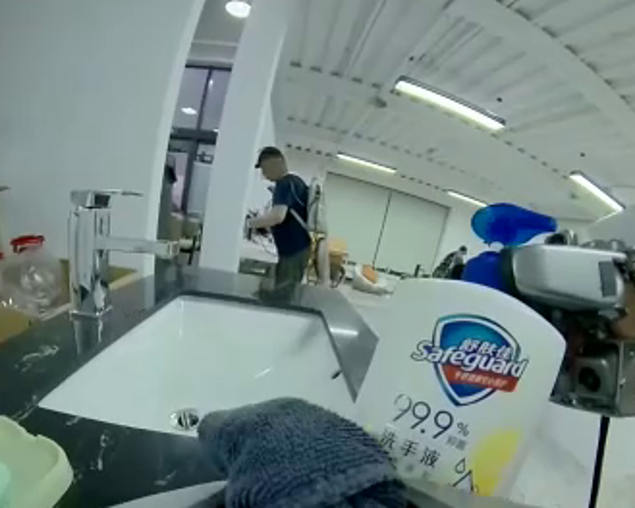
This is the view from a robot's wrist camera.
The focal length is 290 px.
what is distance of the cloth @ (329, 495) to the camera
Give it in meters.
0.06 meters
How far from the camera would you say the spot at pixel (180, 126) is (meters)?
5.03 meters
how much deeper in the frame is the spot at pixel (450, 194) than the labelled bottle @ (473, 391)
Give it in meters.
4.79 meters
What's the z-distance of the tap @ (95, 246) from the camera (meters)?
0.34 meters
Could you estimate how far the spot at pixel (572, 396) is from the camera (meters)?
0.15 meters
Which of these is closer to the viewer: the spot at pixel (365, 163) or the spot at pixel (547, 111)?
the spot at pixel (547, 111)
